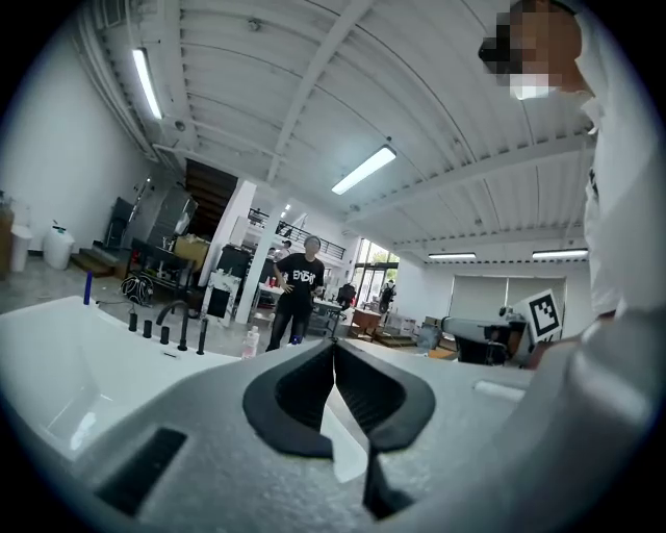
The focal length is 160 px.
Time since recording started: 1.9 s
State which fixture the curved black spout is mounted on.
The curved black spout is on the rim of the white bathtub.
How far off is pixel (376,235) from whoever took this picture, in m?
4.28 meters
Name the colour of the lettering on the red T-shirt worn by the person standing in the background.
The T-shirt is black, with white lettering.
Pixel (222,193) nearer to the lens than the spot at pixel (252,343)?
No
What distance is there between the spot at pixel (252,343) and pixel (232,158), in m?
3.31 meters
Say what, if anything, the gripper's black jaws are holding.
The gripper does not appear to be holding anything.
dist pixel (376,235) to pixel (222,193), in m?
4.11 meters
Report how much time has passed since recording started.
1.9 s have passed since recording started.
